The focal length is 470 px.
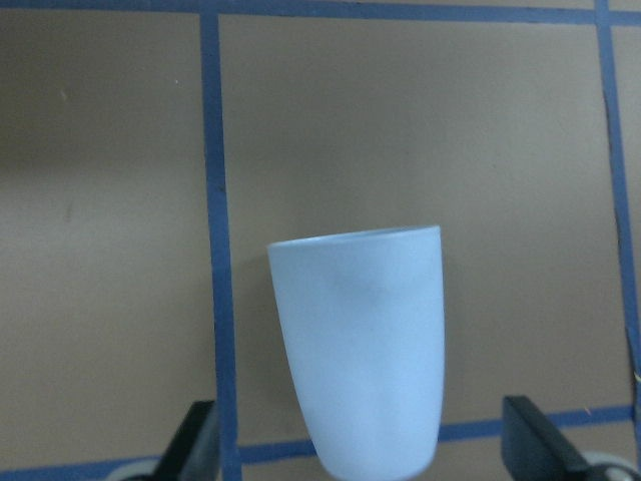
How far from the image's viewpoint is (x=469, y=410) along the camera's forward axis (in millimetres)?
256

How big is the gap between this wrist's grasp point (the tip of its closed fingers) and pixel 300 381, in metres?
0.05

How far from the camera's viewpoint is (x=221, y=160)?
0.24 m

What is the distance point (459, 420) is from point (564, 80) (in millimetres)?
203

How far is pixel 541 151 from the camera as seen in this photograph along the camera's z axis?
26.6cm

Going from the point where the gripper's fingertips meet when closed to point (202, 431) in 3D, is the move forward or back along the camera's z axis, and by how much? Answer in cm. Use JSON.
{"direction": "back", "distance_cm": 3.3}

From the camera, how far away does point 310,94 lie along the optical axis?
0.825 ft

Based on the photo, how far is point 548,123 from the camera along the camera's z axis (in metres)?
0.27

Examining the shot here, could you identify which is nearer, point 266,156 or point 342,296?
point 342,296

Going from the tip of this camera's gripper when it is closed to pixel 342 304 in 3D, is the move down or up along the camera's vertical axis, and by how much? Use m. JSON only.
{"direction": "up", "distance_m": 0.032}

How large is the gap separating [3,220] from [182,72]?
116mm

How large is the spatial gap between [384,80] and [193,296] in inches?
6.08

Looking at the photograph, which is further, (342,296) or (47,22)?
(47,22)

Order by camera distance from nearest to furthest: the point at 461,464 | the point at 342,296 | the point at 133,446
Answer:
the point at 342,296
the point at 133,446
the point at 461,464

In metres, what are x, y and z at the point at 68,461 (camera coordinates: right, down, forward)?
(-0.124, 0.108, 0.226)

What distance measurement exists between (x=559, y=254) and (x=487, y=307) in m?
0.05

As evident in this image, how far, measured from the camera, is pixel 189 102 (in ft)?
0.80

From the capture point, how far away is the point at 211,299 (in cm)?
23.9

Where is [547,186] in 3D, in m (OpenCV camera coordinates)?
(0.129, -0.031, 0.266)

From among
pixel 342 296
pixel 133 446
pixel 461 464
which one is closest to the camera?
pixel 342 296

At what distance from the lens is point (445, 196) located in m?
0.26

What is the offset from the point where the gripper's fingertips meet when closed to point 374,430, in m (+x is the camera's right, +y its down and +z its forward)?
(0.009, 0.021, 0.032)

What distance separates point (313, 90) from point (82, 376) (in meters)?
0.19

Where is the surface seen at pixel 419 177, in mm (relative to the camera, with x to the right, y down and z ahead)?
(53, -35, 257)

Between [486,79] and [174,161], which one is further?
[486,79]

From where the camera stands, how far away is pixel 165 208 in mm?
239

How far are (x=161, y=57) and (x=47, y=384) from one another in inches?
6.84
